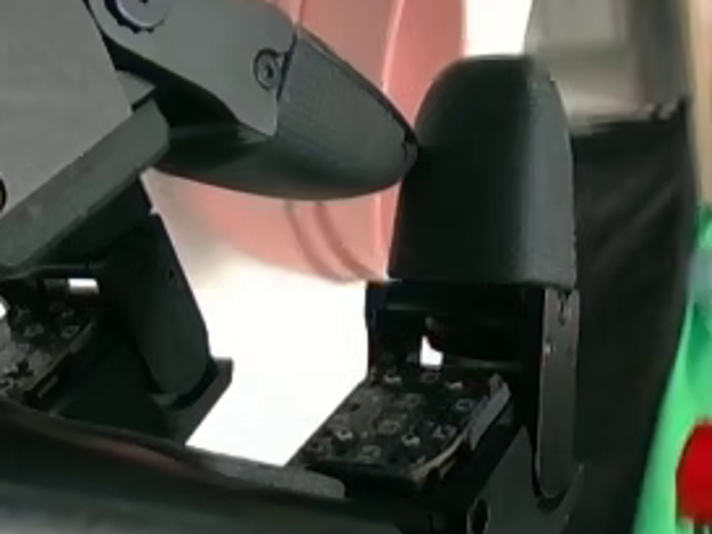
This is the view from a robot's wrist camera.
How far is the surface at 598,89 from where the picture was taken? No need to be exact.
203 centimetres.

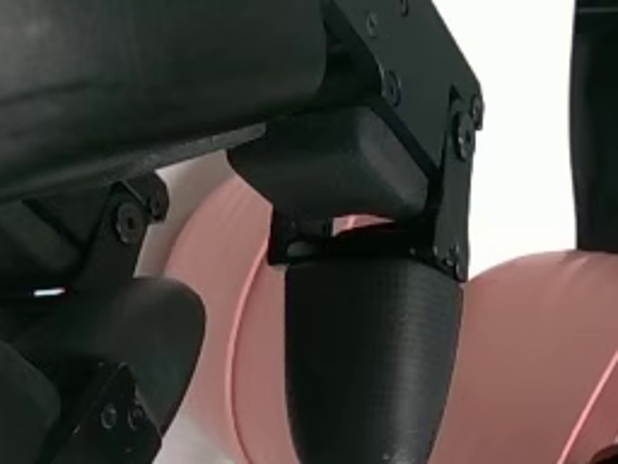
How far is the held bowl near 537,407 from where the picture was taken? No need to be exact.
24 centimetres.

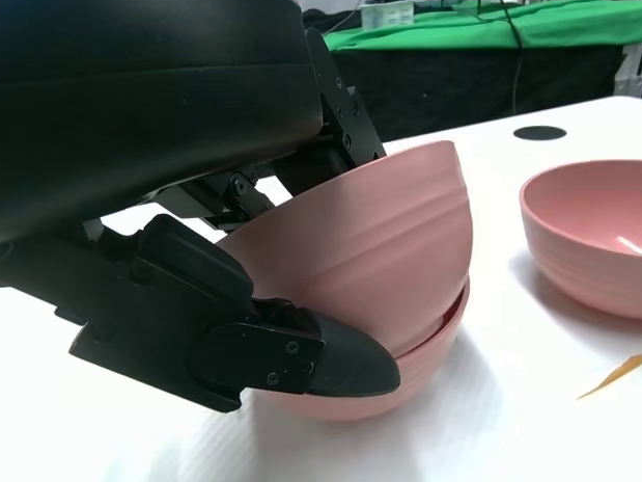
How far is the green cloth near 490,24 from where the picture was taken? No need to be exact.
81 centimetres.

